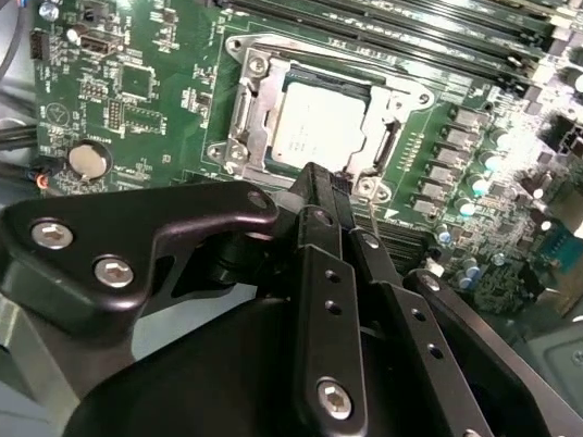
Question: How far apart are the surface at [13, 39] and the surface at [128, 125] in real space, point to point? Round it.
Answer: My estimate is 0.06 m.

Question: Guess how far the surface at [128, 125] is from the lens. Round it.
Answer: The surface at [128, 125] sits about 0.22 m away.

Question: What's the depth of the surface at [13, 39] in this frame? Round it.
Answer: 0.20 m, roughly.

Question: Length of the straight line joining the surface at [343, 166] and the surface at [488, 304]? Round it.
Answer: Estimated: 0.14 m.

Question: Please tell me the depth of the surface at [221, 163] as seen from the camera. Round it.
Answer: Somewhere near 0.23 m.

